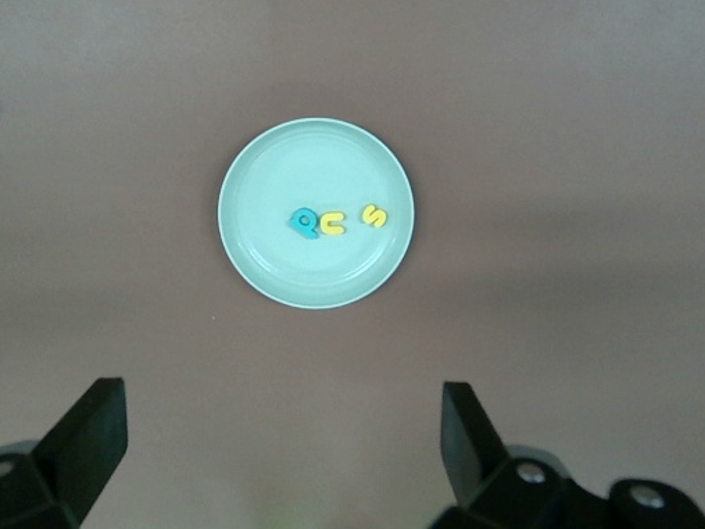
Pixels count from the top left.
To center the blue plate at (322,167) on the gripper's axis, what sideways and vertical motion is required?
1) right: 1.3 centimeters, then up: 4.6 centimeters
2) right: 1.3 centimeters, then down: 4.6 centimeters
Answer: 1) right: 1.3 centimeters, then up: 4.6 centimeters
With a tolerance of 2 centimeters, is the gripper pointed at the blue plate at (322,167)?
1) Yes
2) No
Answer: 2) No
